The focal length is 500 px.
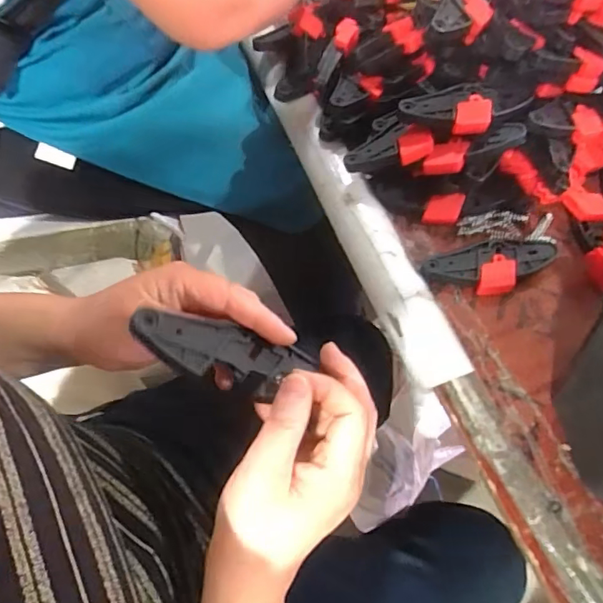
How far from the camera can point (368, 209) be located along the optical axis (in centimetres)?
46.6

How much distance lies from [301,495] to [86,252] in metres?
0.40

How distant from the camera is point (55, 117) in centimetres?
44.3

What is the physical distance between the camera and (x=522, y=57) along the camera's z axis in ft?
1.43

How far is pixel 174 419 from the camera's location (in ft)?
1.63

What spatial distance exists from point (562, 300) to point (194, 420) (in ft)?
1.18

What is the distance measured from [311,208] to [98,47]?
284 millimetres

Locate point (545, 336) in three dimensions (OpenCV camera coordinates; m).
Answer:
(0.205, 0.029, 0.416)

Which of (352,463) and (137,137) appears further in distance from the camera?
(137,137)

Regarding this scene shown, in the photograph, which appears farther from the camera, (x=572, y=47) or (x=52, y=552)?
(x=572, y=47)

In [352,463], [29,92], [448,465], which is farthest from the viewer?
[448,465]

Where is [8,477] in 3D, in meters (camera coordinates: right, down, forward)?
(-0.112, 0.067, 0.189)

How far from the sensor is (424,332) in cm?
40.7

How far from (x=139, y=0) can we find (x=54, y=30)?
0.300ft

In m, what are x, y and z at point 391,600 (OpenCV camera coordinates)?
(0.080, 0.268, 0.445)

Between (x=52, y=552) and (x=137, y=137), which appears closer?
(x=52, y=552)

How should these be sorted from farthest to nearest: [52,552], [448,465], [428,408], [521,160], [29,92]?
[448,465]
[428,408]
[521,160]
[29,92]
[52,552]

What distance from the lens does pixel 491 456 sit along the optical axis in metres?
0.36

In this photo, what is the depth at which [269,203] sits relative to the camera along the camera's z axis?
0.59 m

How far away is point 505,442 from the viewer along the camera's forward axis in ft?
1.22

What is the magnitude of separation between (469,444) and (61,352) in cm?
29.3

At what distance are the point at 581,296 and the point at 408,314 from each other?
155mm

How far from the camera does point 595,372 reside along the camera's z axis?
12.13 inches
